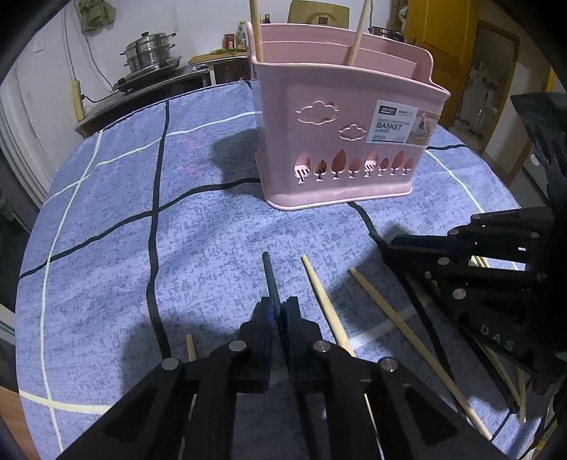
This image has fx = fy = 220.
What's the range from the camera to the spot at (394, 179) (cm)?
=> 16.7 centimeters
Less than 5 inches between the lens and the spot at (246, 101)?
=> Nope
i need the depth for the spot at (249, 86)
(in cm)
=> 32.5 centimeters
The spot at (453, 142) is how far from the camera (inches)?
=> 10.1 inches
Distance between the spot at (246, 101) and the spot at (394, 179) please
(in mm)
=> 273 millimeters
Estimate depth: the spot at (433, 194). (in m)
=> 0.180 meters
